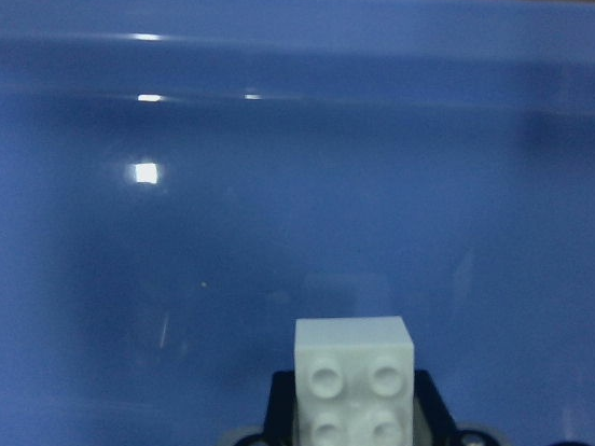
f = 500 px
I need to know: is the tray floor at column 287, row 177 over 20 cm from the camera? No
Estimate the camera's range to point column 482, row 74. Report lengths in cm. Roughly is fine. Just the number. 12
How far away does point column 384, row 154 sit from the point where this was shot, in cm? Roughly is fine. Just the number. 15
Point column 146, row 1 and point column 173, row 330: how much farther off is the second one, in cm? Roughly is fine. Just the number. 5
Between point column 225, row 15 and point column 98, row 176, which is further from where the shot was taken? point column 98, row 176
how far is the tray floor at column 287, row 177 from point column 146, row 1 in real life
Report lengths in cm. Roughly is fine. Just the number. 6
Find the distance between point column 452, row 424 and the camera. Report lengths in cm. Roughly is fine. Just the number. 12
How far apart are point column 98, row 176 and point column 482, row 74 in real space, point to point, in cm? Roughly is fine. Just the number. 12
